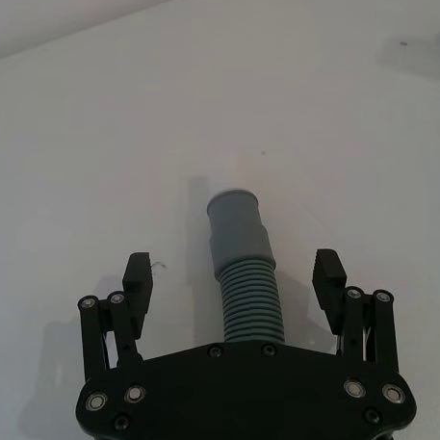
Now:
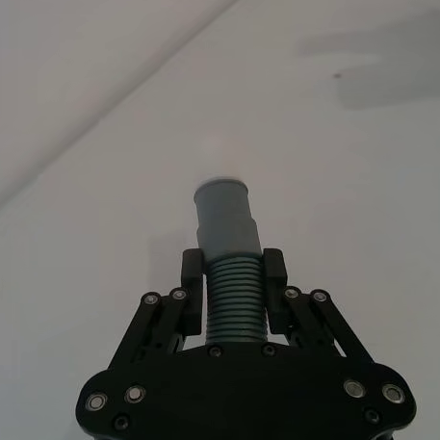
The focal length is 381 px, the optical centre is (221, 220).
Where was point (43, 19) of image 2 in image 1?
out of view
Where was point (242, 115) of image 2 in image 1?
[309, 47]
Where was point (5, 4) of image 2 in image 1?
out of view
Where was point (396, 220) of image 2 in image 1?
[432, 187]
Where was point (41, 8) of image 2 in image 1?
out of view
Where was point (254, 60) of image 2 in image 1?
[337, 6]
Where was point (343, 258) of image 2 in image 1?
[369, 201]
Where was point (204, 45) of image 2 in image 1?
out of view
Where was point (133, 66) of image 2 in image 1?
out of view
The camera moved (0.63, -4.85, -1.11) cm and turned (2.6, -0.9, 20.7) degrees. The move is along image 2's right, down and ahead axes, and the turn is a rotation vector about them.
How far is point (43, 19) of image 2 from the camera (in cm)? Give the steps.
Same point in image 1: out of view, so can't triangulate
Depth ~ 30.6 cm
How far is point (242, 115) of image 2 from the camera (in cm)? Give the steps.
Same point in image 1: (309, 47)
Lens distortion: small
Corrected for the turn = (309, 47) rotated by (-2.6, 0.9, -20.7) degrees = (251, 46)
Disparity in y = 46 - 115 = -69 px
Pixels from centre = 46 - 220 = -174 px
Depth = (focal length * move down - pixels from centre * move ahead) / disparity = (381 * (-4.85) - (-174) * (-1.11)) / (-69) = (-1847.85 - 193.14) / (-69) = -2040.99 / (-69) = 29.6 cm
